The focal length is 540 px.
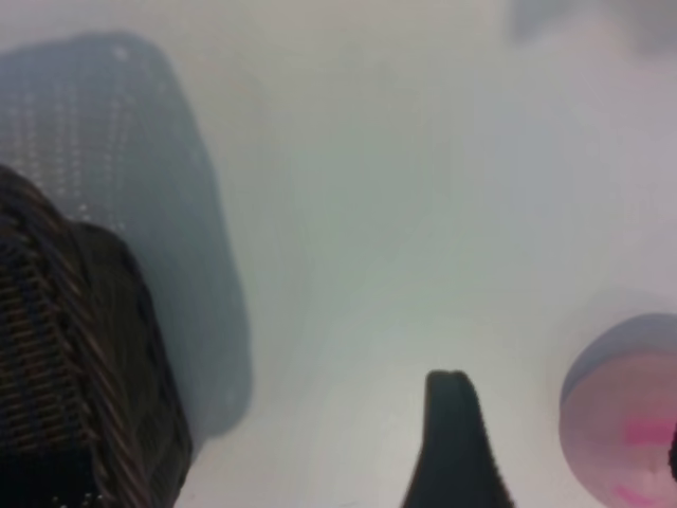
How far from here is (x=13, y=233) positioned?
0.232 metres

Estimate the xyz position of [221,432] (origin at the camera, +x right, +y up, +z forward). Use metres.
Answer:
(-0.057, -0.090, 0.258)

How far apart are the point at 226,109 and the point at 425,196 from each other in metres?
0.096

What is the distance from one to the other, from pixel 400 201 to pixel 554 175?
6.1cm

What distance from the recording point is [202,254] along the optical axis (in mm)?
254

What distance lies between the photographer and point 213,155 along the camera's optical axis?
24.5 centimetres

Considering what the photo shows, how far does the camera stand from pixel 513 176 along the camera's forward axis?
21.3 centimetres

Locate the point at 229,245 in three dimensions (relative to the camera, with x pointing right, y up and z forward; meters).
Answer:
(-0.052, -0.001, 0.248)

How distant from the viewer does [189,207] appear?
252 mm

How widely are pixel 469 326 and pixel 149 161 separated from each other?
0.531 feet

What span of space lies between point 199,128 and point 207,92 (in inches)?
0.64

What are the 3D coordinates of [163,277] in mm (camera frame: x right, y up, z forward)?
(-83, -17, 254)

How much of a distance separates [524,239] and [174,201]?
0.511 feet

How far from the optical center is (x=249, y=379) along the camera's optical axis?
0.836 feet

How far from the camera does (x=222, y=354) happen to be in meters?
0.254

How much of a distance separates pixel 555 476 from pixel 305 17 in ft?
0.709

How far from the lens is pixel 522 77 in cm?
20.9

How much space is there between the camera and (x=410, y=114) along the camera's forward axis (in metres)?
0.227
